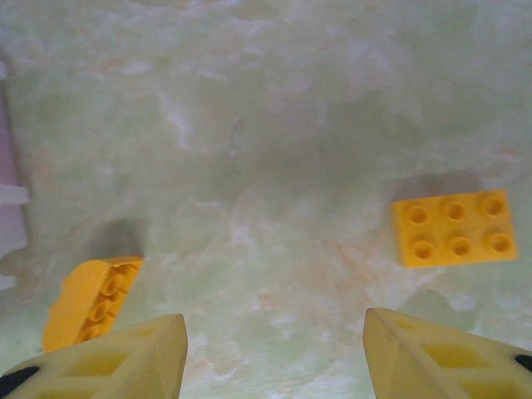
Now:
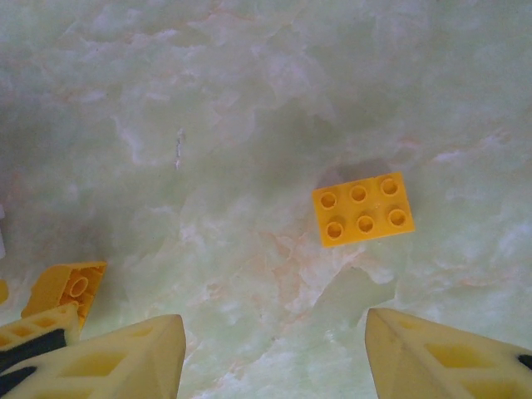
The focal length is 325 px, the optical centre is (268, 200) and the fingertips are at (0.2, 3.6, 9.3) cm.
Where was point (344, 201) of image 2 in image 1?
[437, 217]
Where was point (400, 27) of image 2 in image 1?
[508, 18]
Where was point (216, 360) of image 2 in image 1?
[263, 377]
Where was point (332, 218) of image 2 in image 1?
[420, 235]
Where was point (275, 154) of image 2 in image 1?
[347, 153]
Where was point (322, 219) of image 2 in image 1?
[408, 236]
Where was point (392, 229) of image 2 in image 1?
[492, 255]
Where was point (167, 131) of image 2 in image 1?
[222, 116]
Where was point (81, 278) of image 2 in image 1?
[116, 275]
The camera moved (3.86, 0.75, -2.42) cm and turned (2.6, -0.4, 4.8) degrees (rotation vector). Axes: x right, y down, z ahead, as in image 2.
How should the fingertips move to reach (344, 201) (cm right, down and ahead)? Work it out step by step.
Same point in image 1: (437, 217)
Lens distortion: small
With the camera's turn undone = (437, 217) rotated by (-2.6, 0.4, -4.8) degrees = (442, 217)
Shift in x = 442 - 344 = 98 px
Pixels from centre = 442 - 268 = 174 px
Depth = (focal length * move right - pixels from centre * move ahead) / shift = (325 * 3.86 - 174 * (-2.42)) / 98 = (1254.5 - (-421.08)) / 98 = 1675.58 / 98 = 17.1 cm
Right of the camera = (x - centre x) * depth / focal length = (344 - 268) * 17.1 / 325 = 4.0 cm
Down from the camera = (y - centre y) * depth / focal length = (201 - 200) * 17.1 / 325 = 0.1 cm
Offset = (right, down, depth) - fingertips = (4.0, 0.1, 17.1) - (0.2, 3.6, 9.3) = (3.8, -3.5, 7.8) cm
Between the fingers? no
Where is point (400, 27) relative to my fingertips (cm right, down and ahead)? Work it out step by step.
Same point in image 1: (508, 18)
Lens distortion: small
With the camera's turn undone = (508, 18) rotated by (-2.6, 0.4, -4.8) degrees = (490, 17)
Shift in x = 490 - 400 = 90 px
Pixels from centre = 490 - 268 = 222 px
Depth = (focal length * move right - pixels from centre * move ahead) / shift = (325 * 3.86 - 222 * (-2.42)) / 90 = (1254.5 - (-537.24)) / 90 = 1791.74 / 90 = 19.9 cm
Right of the camera ≈ 8.2 cm
Down from the camera ≈ -10.7 cm
Offset = (right, down, depth) - fingertips = (8.2, -10.7, 19.9) - (0.2, 3.6, 9.3) = (8.0, -14.3, 10.6) cm
Between the fingers? no
